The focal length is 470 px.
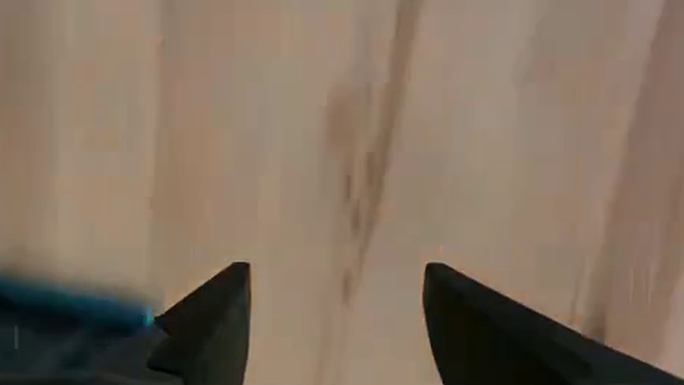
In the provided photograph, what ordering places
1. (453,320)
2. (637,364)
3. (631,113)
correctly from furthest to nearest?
(631,113), (453,320), (637,364)

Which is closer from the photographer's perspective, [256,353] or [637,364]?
[637,364]

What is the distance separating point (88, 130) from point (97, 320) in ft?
0.28

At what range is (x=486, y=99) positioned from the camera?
6.78 inches

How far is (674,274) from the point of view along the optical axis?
0.578 ft

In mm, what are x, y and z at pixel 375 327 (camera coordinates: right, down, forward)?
(13, 55, 190)

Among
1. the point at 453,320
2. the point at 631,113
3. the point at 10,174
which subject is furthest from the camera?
the point at 10,174

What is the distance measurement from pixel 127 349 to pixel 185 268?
0.14 metres

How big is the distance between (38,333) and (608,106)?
251mm

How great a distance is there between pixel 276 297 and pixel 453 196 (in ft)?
0.27

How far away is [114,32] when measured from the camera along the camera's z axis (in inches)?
7.10

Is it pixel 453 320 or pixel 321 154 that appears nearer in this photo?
pixel 453 320

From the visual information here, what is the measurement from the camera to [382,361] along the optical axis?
0.19 m

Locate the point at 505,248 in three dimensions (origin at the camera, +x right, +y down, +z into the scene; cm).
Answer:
(6.1, 2.1, 18.0)

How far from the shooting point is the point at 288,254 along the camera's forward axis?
188mm

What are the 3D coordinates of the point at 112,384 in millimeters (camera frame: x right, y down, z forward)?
(-23, 19, 45)

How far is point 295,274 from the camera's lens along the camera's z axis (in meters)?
0.19

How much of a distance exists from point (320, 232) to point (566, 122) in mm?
97

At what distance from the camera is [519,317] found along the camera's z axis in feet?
0.26

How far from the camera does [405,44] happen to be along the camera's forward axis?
0.562ft

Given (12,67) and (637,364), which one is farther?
(12,67)

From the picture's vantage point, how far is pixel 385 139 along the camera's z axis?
177 millimetres

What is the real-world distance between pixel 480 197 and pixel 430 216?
0.77 inches
